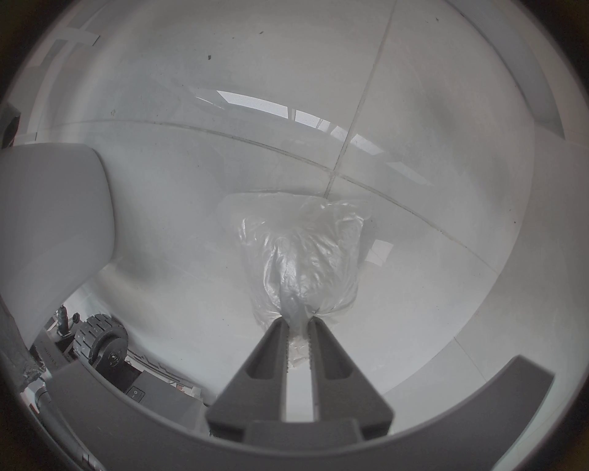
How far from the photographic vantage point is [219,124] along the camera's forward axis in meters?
0.11

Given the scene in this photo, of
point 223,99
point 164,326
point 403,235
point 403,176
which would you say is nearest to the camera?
point 223,99

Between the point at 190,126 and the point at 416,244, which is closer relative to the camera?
the point at 190,126

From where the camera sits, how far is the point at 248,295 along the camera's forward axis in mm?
167

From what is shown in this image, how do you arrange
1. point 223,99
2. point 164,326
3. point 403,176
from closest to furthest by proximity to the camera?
point 223,99 → point 403,176 → point 164,326

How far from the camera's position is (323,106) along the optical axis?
10.7cm

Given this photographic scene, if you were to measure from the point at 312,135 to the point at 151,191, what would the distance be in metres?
0.17

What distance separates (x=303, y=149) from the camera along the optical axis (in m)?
0.12

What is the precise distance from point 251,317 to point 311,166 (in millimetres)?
180

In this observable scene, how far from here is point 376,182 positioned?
0.427ft

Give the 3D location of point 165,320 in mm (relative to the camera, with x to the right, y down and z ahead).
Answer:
(-201, 132, 186)

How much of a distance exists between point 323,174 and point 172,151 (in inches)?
5.48

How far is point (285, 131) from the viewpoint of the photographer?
0.374 feet

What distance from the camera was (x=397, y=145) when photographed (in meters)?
0.12

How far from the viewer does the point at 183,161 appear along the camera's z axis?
117 mm

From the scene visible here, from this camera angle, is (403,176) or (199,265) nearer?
(403,176)

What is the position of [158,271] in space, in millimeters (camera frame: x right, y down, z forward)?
(-167, 44, 156)

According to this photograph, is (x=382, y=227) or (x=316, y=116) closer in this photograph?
(x=316, y=116)

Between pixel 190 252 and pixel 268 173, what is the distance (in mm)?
115

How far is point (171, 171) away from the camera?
0.12m

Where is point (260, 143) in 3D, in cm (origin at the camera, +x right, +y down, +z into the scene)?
(-2.7, -7.5, 11.6)

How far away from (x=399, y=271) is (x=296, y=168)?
6.37 inches
